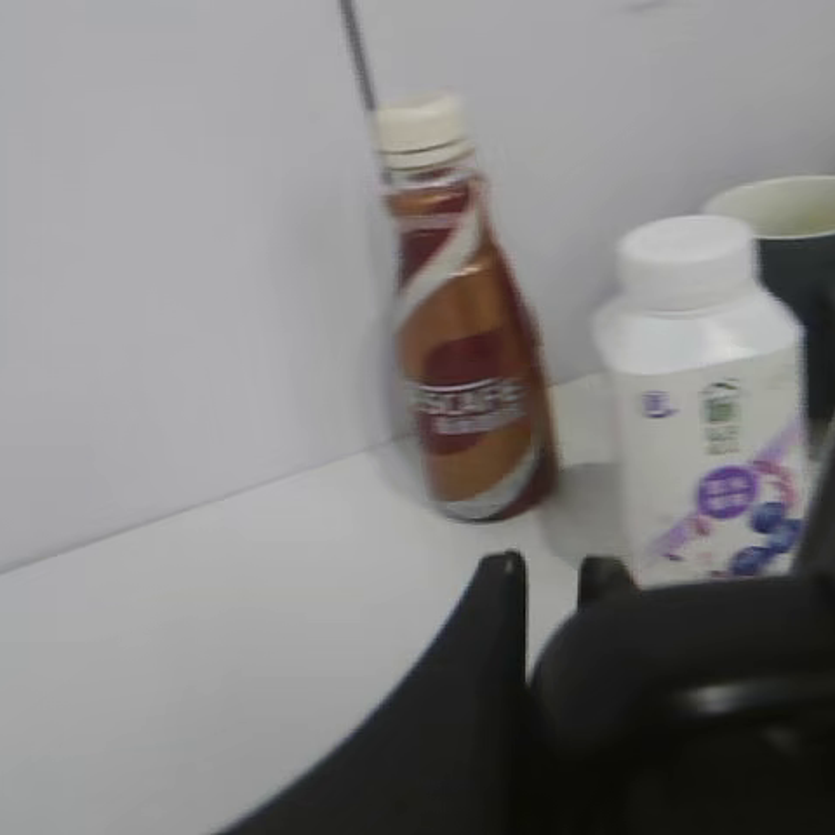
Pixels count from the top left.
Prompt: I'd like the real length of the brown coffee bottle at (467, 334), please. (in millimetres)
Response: About 159 millimetres, I think.

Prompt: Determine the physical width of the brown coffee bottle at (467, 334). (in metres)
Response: About 0.047 metres, judging by the image.

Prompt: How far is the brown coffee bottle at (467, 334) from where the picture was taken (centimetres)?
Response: Close to 31.0 centimetres.

